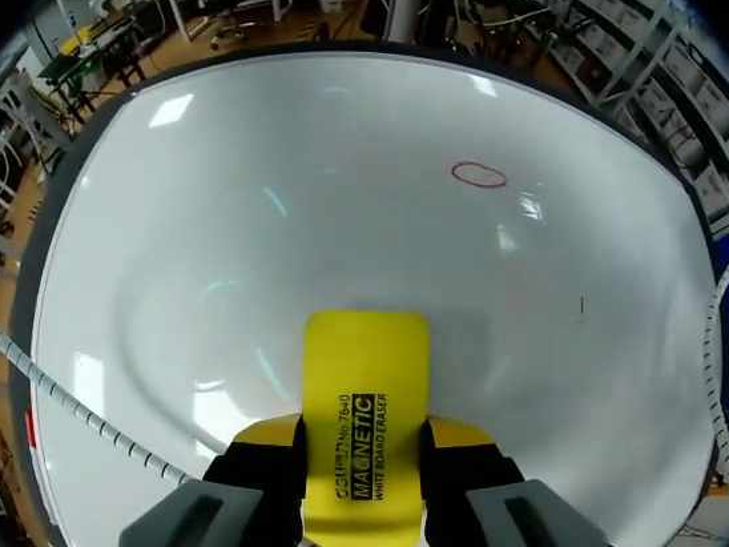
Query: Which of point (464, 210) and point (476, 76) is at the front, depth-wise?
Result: Point (464, 210)
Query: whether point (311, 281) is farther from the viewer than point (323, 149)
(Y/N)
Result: N
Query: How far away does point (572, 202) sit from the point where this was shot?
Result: About 6.6 inches
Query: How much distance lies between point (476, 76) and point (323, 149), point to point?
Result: About 7.4 inches
